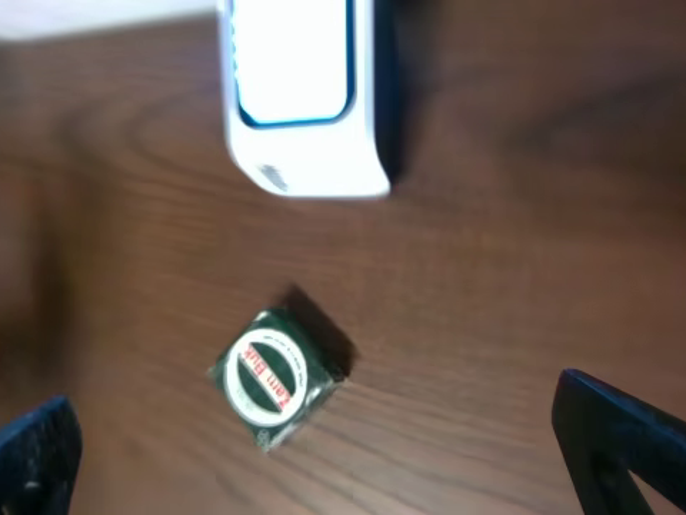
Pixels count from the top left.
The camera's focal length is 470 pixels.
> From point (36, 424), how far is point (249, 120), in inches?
The distance is about 8.1 inches.
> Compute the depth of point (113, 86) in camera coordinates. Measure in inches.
It's 15.6 inches away.
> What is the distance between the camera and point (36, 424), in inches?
About 2.9 inches from the camera.
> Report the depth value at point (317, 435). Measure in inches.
Depth: 11.1 inches.
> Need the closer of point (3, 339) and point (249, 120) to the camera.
Point (249, 120) is the nearer one.
